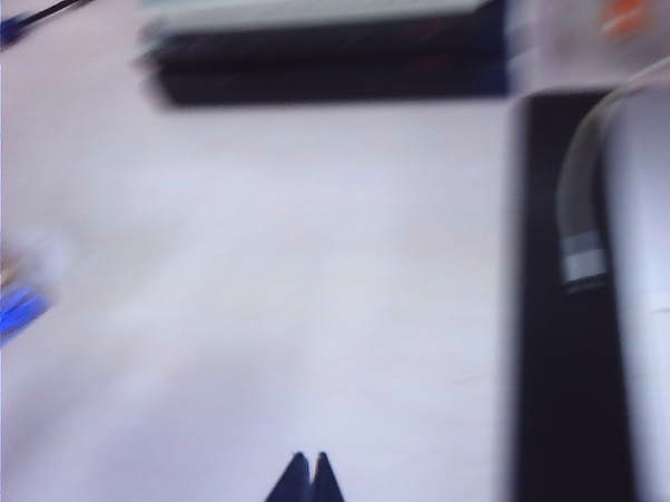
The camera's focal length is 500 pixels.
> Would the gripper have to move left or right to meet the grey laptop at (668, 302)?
right
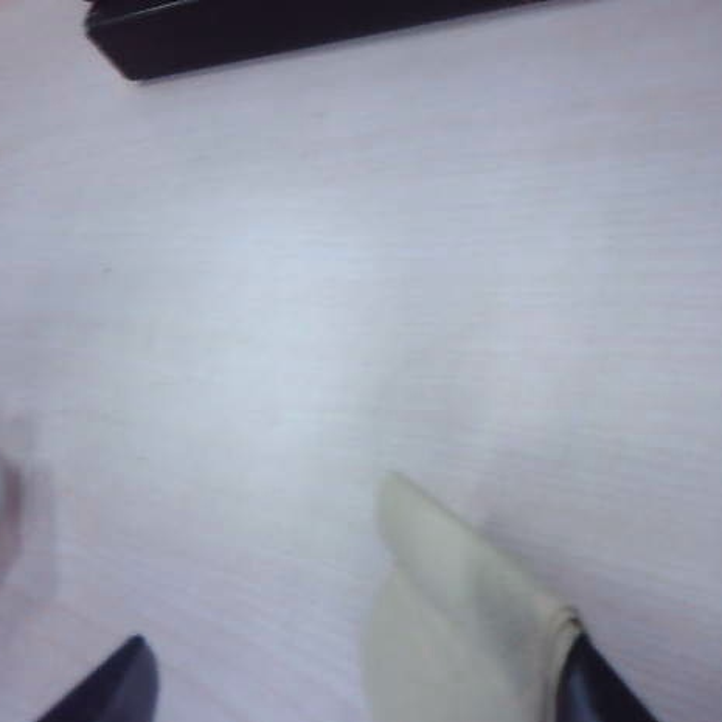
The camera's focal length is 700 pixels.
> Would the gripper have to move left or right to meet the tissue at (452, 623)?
right
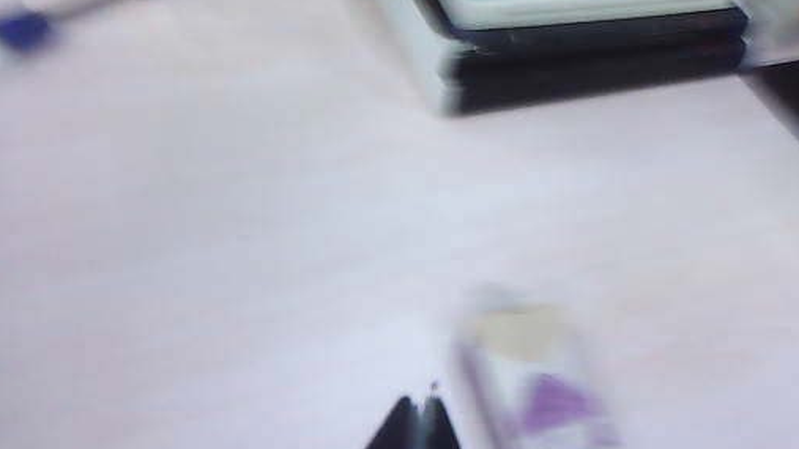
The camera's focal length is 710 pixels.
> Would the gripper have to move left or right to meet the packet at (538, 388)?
right
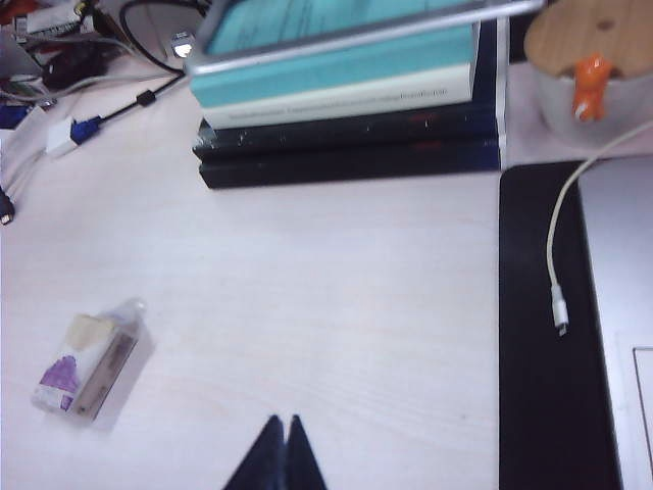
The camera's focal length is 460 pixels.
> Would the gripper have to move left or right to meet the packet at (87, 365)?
left
